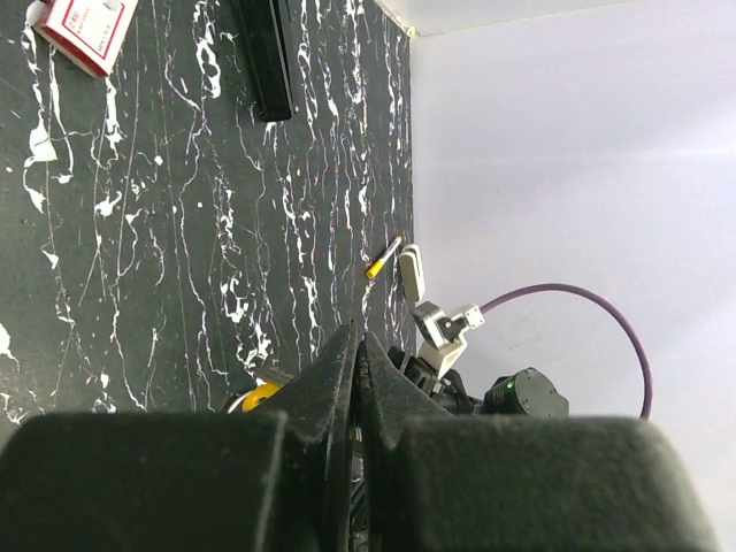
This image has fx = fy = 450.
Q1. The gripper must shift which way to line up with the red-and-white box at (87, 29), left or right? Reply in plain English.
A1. The red-and-white box? left.

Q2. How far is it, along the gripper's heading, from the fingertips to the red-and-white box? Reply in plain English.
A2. 0.190 m.

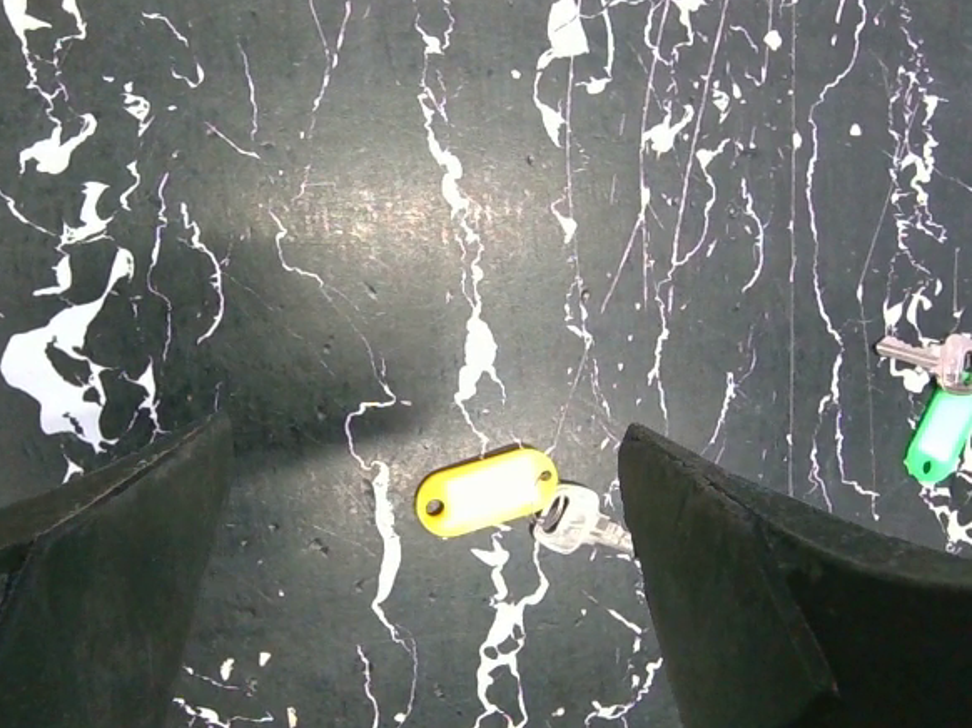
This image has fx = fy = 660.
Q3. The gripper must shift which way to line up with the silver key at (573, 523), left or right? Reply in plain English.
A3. The silver key at (573, 523)? right.

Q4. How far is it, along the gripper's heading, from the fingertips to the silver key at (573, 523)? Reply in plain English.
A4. 0.021 m.

